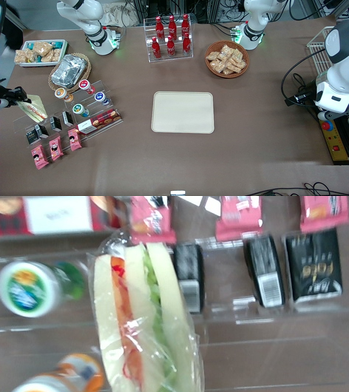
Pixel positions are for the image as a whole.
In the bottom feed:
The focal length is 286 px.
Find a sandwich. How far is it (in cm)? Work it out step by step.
Pixel: (148, 358)
Endpoints: (106, 373), (199, 357)
Span in the image = √((199 − 106)² + (373 − 357)²) = 94 px
True span ≈ 4.2 cm
Distance = focal length × true span / span in the image = 286 × 4.2 / 94 = 12.8 cm
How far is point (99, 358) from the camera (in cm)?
31.6
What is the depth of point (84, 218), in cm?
31.8
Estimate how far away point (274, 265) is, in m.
0.278
